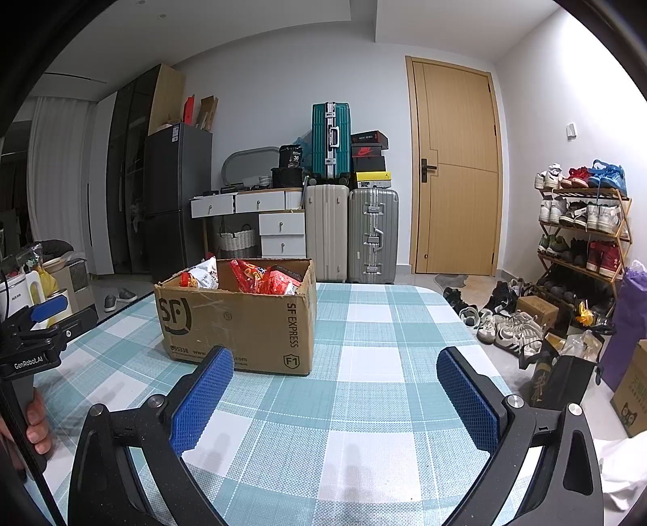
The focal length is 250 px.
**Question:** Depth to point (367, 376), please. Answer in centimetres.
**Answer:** roughly 30 centimetres

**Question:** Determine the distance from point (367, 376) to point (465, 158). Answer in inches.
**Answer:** roughly 116 inches

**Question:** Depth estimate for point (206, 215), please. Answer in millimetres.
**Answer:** roughly 2161 millimetres

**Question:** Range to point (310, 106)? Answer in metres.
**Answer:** roughly 2.25 metres

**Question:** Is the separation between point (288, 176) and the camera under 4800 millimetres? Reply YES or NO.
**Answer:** YES

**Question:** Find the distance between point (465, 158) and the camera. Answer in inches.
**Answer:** roughly 92 inches

